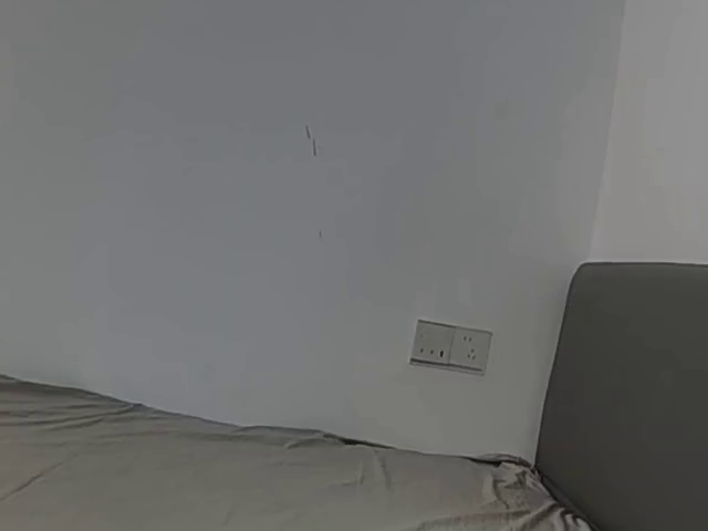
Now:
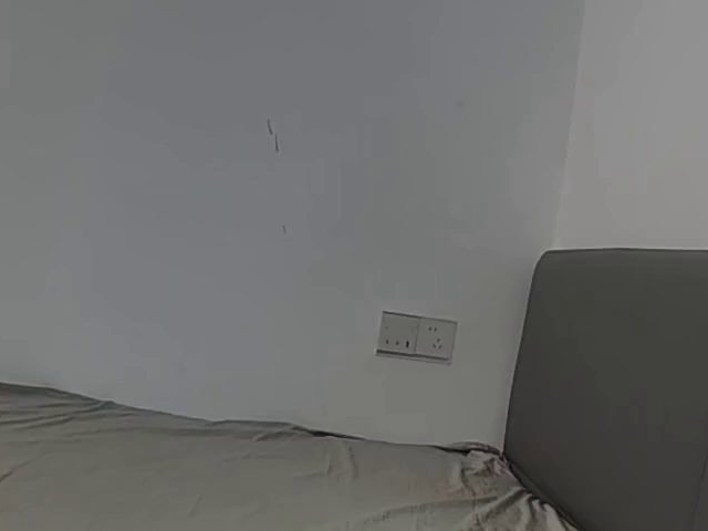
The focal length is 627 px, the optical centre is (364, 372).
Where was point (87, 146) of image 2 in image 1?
[122, 145]
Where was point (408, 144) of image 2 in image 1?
[447, 152]
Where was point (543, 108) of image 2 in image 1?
[582, 119]
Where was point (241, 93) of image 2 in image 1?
[279, 96]
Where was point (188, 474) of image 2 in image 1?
[221, 480]
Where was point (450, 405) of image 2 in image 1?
[482, 416]
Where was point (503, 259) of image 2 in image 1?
[541, 270]
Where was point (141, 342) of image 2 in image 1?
[172, 345]
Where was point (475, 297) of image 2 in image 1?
[510, 307]
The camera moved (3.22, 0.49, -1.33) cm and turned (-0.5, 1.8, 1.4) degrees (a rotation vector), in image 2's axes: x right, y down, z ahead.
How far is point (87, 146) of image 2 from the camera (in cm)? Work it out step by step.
Same point in image 1: (122, 145)
Lens distortion: too large to triangulate
Depth ≈ 127.3 cm
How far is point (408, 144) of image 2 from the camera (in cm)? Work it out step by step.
Same point in image 1: (447, 152)
Lens distortion: too large to triangulate
Depth ≈ 136.2 cm
